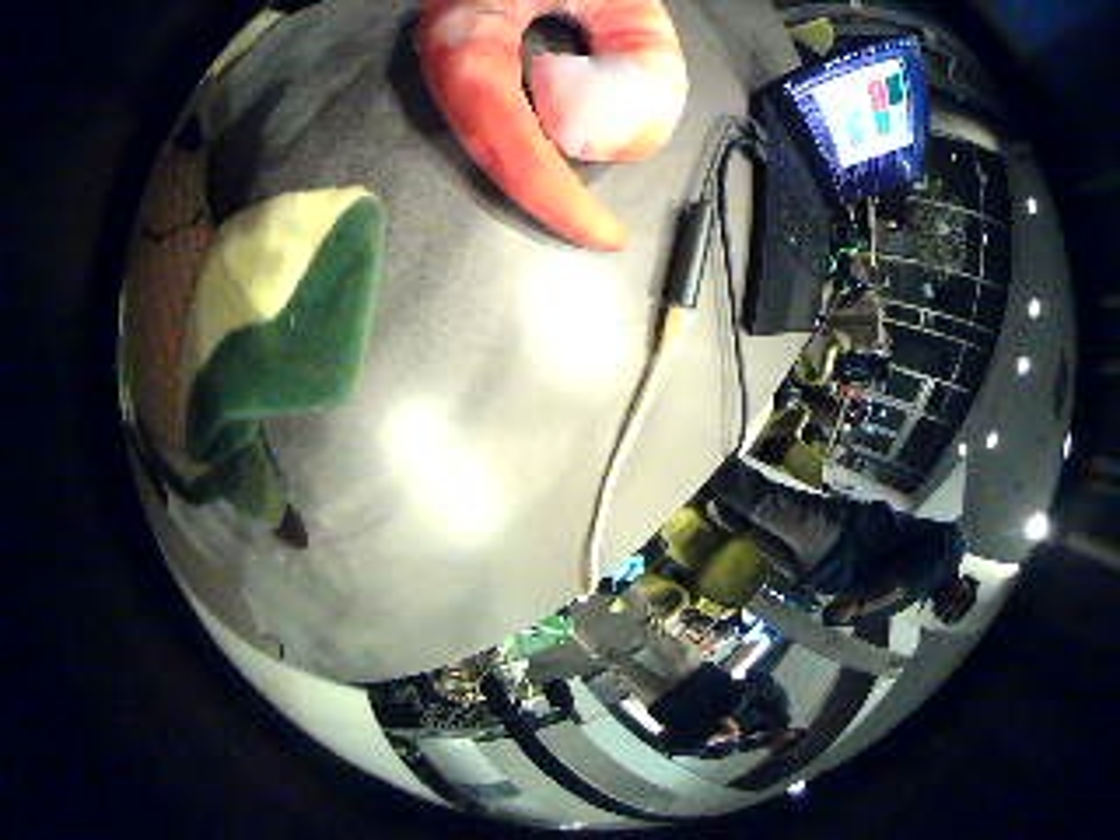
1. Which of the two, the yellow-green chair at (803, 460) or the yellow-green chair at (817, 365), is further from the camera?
My answer is the yellow-green chair at (817, 365).
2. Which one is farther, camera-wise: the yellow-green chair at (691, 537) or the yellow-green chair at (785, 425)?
The farther one is the yellow-green chair at (785, 425).
